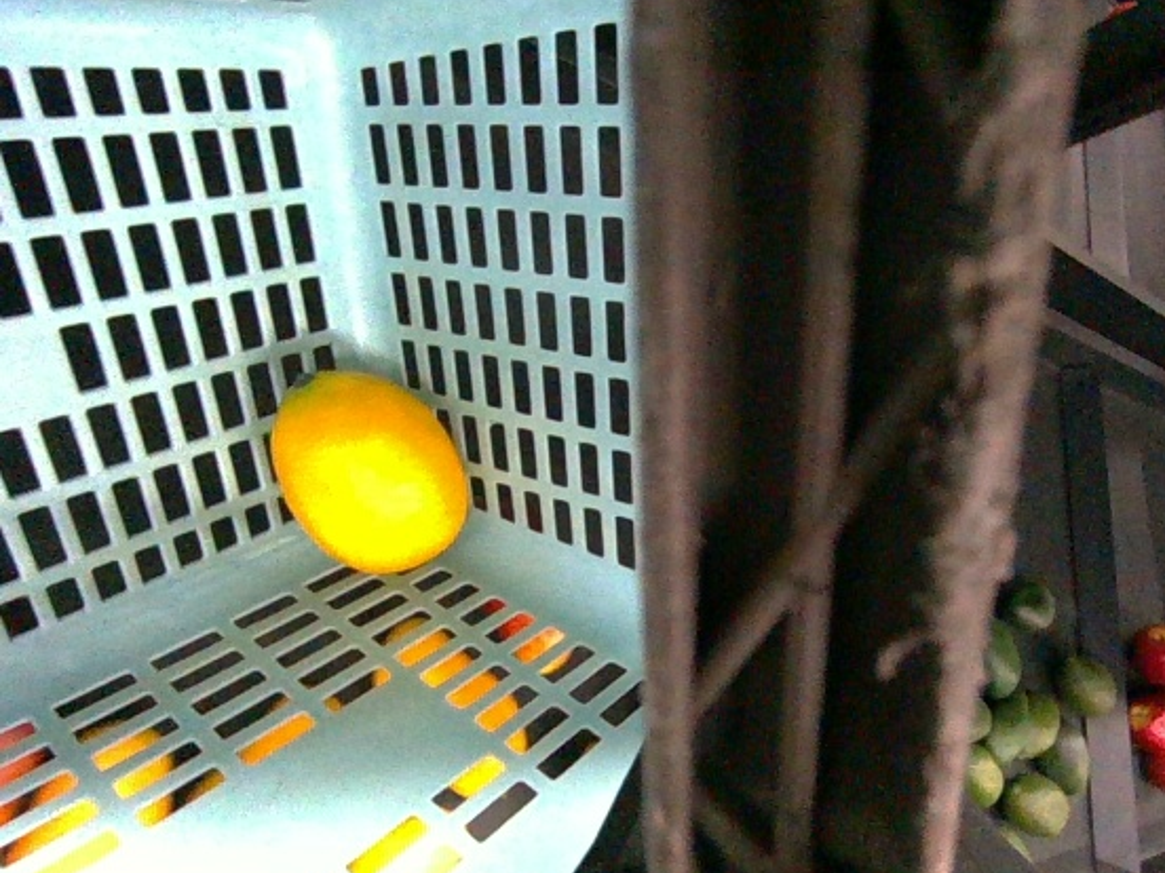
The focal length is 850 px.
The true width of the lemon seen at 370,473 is 5.7 centimetres.
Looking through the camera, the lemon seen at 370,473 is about 28.1 centimetres away.
